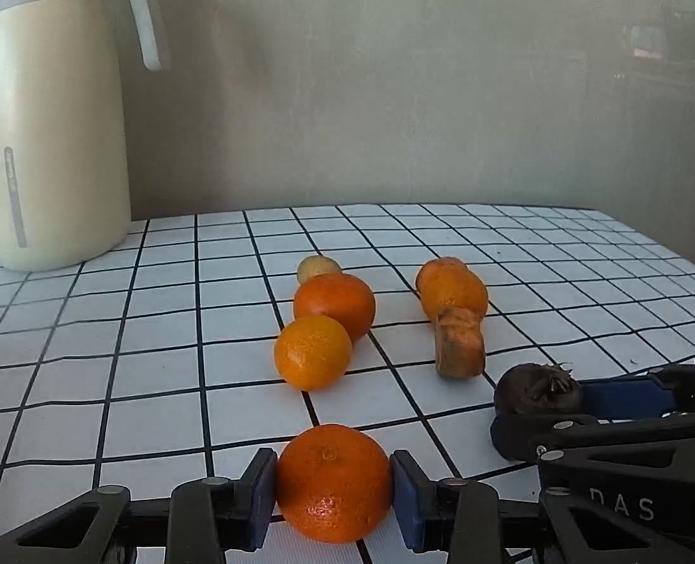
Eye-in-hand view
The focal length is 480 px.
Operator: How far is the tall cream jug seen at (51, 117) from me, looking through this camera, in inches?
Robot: 11.1 in
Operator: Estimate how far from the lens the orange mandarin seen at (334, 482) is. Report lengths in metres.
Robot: 0.121 m
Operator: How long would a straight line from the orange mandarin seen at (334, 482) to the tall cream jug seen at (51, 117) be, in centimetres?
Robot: 31.7 cm
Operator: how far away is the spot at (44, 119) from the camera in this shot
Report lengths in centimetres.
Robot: 27.8 cm
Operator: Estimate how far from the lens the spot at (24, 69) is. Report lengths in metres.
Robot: 0.259 m
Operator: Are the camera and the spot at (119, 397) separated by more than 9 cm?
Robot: yes
